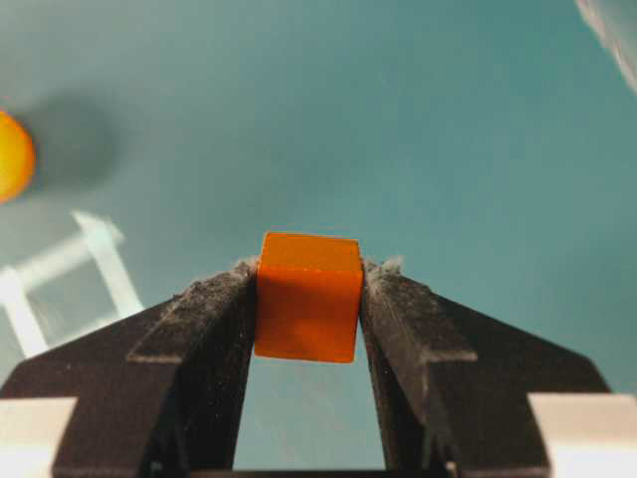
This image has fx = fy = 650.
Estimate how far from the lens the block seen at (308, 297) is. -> About 14.1 cm
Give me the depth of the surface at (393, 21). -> About 35.6 cm
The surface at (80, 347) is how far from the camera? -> About 9.6 cm
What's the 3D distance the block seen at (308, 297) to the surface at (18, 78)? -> About 29.4 cm
